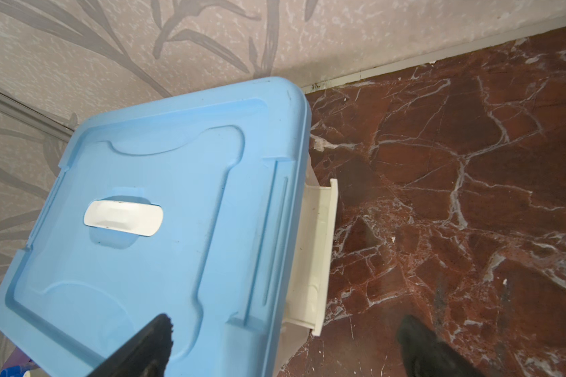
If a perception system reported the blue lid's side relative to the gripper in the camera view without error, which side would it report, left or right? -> left
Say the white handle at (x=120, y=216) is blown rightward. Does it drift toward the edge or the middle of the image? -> the middle
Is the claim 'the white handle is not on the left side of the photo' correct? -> no
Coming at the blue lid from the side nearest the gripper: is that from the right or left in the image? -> right
